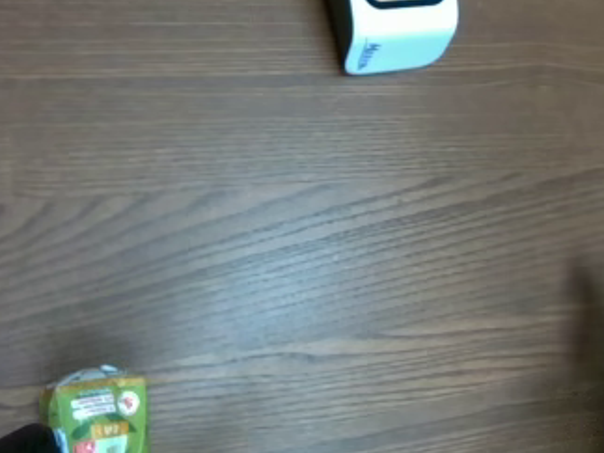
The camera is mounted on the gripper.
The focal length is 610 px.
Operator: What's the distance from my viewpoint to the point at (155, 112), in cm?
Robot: I'd say 46.6 centimeters.
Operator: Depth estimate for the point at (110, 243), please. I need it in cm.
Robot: About 43.8 centimeters.
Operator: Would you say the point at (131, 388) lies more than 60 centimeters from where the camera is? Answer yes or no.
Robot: no
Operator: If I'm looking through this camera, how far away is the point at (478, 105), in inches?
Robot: Depth: 20.6 inches.
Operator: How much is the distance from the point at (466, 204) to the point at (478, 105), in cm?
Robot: roughly 9.3 centimeters
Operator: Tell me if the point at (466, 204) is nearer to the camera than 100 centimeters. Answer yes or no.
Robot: yes
